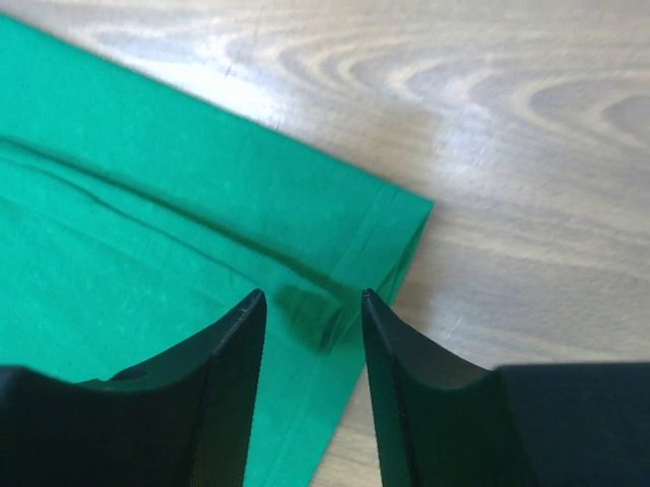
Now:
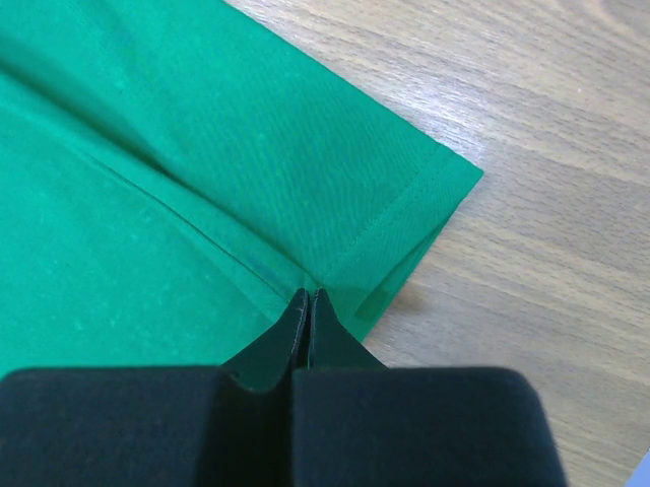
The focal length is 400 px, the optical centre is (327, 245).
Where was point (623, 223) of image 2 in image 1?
[593, 307]
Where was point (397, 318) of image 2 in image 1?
hidden
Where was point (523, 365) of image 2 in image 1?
hidden
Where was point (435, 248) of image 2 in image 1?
hidden
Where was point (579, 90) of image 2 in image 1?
[524, 188]
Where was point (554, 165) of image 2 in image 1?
[512, 260]
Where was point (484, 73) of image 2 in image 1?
[428, 183]
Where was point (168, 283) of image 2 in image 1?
hidden
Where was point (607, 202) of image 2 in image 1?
[573, 288]
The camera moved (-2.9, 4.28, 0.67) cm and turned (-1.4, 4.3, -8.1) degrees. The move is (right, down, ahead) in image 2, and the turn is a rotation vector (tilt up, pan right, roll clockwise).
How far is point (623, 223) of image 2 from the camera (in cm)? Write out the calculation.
In image 1: (593, 307)
Lens distortion: small
With the camera's turn undone = (593, 307) rotated by (1.4, -4.3, 8.1) degrees = (541, 328)
Disparity in y = 328 − 223 = 105 px
Pixels from centre = 328 − 245 = 83 px
Depth = (focal length × move down − pixels from centre × move ahead) ÷ disparity = (400 × 4.28 − 83 × 0.67) ÷ 105 = (1712 − 55.61) ÷ 105 = 1656.39 ÷ 105 = 15.8 cm
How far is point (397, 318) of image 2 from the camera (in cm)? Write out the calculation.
In image 1: hidden, so can't triangulate
Depth by eye ≈ 17.6 cm
